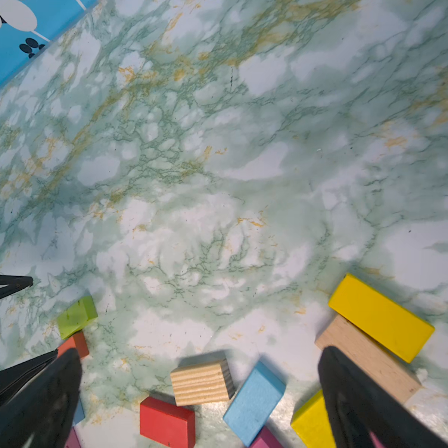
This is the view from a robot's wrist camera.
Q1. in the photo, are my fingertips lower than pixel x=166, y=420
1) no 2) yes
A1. 1

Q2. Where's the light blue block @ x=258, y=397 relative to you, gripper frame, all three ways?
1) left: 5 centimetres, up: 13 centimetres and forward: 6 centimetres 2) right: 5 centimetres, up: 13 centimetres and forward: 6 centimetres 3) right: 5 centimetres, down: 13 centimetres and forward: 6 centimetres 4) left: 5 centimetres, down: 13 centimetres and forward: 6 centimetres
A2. 3

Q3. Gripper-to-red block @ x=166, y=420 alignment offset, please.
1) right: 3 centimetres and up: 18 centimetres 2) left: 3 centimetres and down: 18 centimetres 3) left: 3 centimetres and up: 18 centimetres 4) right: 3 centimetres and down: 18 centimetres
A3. 2

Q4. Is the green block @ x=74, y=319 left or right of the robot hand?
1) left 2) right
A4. 1

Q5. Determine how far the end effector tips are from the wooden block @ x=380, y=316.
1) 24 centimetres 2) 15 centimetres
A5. 2

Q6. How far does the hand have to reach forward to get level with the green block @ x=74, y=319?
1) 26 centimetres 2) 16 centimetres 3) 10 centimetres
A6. 2

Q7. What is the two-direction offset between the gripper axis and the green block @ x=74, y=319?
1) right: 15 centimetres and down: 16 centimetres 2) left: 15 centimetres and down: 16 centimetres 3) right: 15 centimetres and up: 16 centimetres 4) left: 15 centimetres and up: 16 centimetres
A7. 2

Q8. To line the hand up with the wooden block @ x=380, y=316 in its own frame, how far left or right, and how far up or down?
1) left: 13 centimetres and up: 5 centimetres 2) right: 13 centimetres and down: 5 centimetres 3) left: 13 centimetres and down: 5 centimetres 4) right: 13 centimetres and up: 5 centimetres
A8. 2

